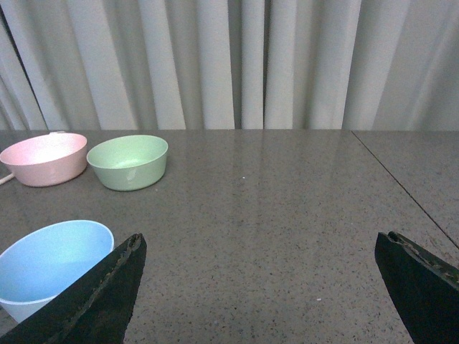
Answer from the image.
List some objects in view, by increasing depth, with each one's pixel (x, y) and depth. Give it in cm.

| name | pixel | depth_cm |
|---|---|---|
| light blue bowl | [44, 263] | 23.1 |
| light green bowl | [136, 162] | 48.5 |
| pink bowl | [51, 159] | 48.7 |

